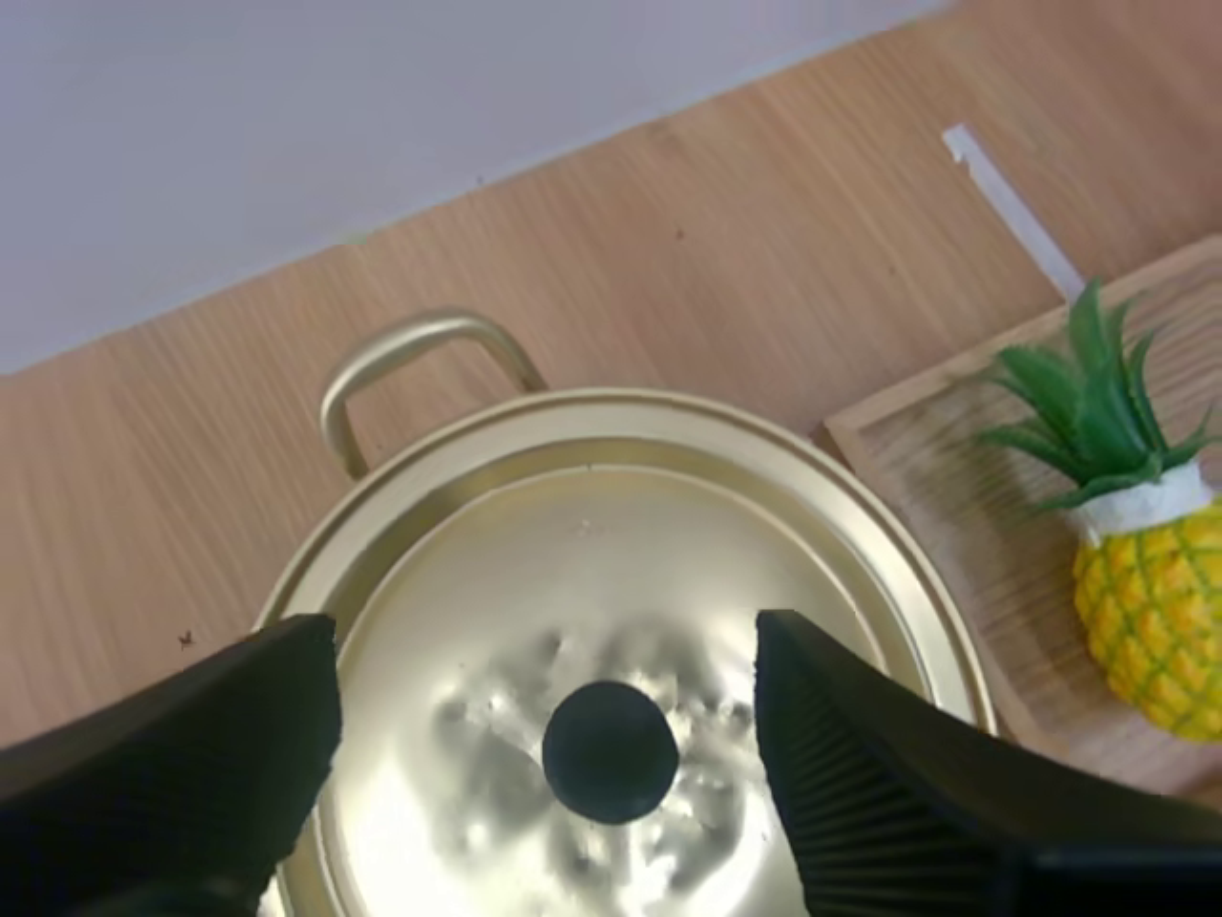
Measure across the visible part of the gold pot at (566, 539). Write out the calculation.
Real size ~ 16.0 cm
Edge pixels: (264, 613), (955, 613)
Apparent size = 955 - 264 = 691 px
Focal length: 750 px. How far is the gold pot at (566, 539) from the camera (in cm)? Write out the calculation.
Distance from the camera = focal length * real size / apparent size = 750 * 16.0 / 691 = 17.4 cm
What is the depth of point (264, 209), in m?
0.252
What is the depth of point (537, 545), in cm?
18.0
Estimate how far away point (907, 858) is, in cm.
6.5
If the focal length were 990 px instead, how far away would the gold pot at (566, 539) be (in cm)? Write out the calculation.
Distance from the camera = focal length * real size / apparent size = 990 * 16.0 / 691 = 22.9 cm
